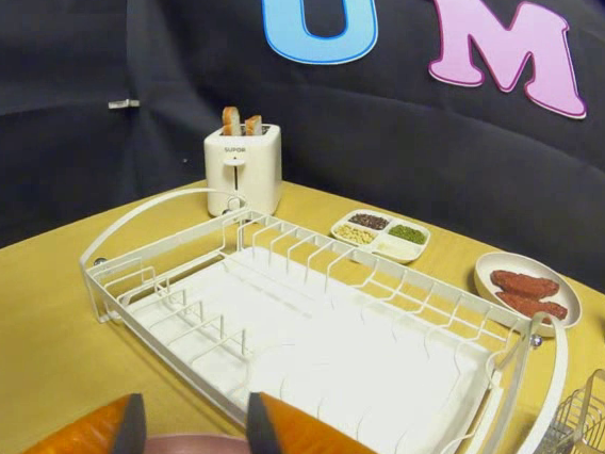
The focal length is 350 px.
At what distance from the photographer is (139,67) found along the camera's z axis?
85.5cm

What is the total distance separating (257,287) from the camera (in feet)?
1.360

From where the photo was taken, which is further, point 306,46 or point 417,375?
point 306,46

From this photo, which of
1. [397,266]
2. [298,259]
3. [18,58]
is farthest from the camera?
[18,58]

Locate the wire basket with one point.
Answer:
(582, 431)

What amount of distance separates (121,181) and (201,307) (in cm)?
76.9

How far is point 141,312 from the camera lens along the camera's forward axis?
349 mm

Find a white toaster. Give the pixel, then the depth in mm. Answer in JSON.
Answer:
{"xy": [243, 164], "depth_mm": 538}

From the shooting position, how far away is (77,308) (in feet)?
1.139

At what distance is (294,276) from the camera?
0.441 meters

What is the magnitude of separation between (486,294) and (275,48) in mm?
727

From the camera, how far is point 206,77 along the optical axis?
2.826 feet

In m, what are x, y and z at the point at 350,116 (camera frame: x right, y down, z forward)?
(0.120, -0.276, 0.738)

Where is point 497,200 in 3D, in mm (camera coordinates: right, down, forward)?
(416, -70, 644)

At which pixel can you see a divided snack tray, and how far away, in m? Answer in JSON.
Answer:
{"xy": [379, 233], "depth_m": 0.587}

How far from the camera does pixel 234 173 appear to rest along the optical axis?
1.807ft

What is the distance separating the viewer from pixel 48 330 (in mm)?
300

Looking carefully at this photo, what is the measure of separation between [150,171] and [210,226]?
690 mm

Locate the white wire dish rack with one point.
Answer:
(321,329)

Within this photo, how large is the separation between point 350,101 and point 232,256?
48.8cm
